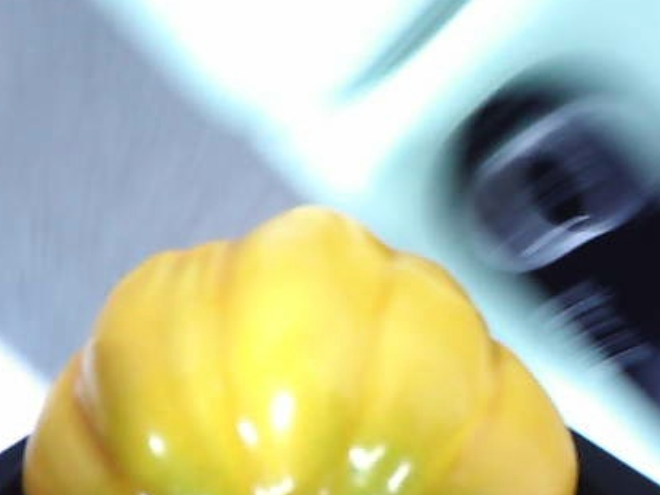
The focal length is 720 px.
Q: Please determine whether the pumpkin at pixel (x=299, y=415) is closer to the camera than the point at (x=5, y=32).
(A) Yes (B) No
A: (A)
Q: Please determine whether the point at (x=448, y=299) is closer to the camera than the point at (x=462, y=178).
(A) No (B) Yes
A: (B)
Q: Please determine whether the point at (x=531, y=170) is closer to the camera than the point at (x=419, y=471).
(A) No (B) Yes
A: (A)
Q: What distance is the point at (x=395, y=19) from the camera at?
(A) 0.305 m (B) 0.185 m
A: (B)
Q: Along the viewing direction, how far away is the point at (x=465, y=27)?
(A) 0.397 m (B) 0.189 m
A: (B)
